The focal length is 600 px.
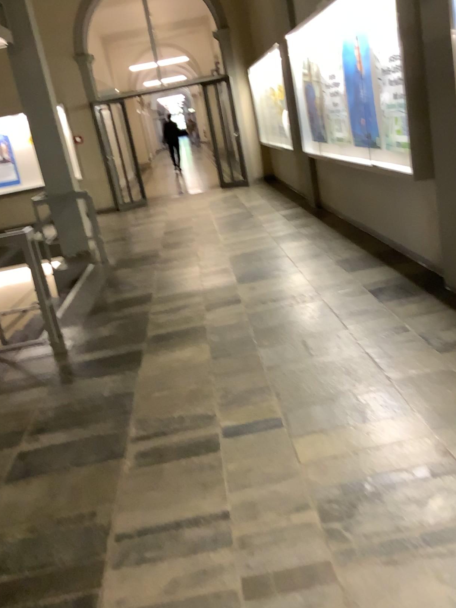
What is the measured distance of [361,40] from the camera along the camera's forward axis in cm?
475

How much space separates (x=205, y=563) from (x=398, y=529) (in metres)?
0.66

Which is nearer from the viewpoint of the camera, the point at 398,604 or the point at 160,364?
the point at 398,604

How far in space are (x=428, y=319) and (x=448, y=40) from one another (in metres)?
1.63

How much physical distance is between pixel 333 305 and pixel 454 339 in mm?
1052

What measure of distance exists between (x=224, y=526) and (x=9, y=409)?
1915mm

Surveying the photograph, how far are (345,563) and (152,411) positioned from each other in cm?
152

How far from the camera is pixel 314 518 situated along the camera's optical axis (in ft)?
7.04

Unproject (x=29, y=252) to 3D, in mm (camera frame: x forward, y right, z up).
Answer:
(4545, -1517, 392)

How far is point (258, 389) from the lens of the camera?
3.23m

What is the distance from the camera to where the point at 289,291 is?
15.6ft

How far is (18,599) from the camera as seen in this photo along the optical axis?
2.05 m

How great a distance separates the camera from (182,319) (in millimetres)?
4603

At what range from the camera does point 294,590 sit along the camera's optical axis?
1843mm

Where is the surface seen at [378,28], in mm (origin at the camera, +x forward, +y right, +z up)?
(4434, 1132, 2067)

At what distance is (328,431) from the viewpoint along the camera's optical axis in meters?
2.69

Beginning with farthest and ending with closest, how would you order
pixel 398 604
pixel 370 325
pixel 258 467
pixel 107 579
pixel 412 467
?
1. pixel 370 325
2. pixel 258 467
3. pixel 412 467
4. pixel 107 579
5. pixel 398 604

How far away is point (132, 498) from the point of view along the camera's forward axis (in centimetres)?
247

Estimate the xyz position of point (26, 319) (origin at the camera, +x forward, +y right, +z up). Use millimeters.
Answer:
(4869, -1644, -128)

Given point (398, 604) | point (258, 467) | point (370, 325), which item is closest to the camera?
point (398, 604)

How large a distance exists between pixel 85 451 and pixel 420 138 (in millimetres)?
2875

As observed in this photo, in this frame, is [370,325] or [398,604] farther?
[370,325]

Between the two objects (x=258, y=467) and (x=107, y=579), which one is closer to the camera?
(x=107, y=579)
